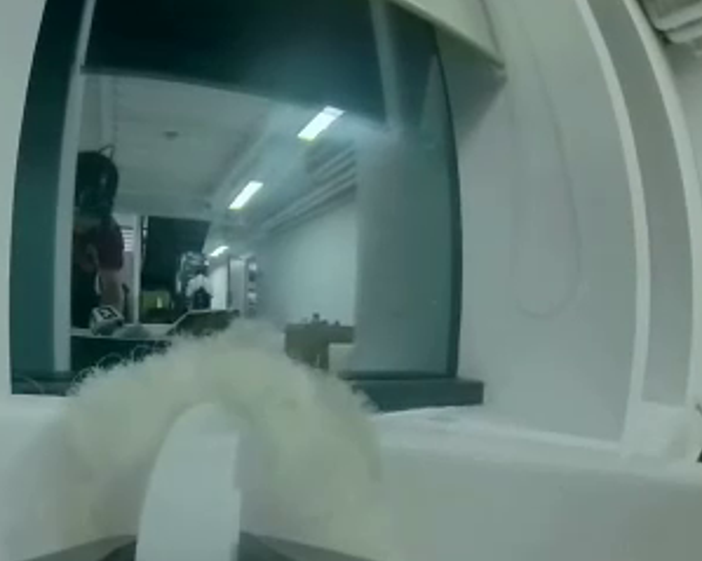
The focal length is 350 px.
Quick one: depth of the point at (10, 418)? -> 8.4 centimetres
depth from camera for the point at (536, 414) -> 68.8 centimetres
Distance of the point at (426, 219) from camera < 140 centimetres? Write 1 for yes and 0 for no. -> 1
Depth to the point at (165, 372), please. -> 10.6 centimetres
